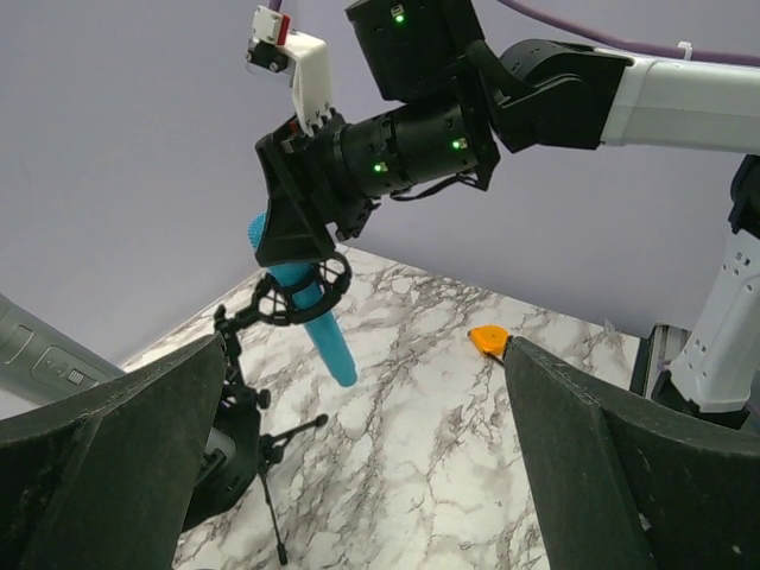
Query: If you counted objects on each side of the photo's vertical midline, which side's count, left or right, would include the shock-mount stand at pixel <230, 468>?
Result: left
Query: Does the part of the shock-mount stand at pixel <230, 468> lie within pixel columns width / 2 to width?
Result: no
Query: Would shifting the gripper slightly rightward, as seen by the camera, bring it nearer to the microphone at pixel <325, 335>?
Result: no
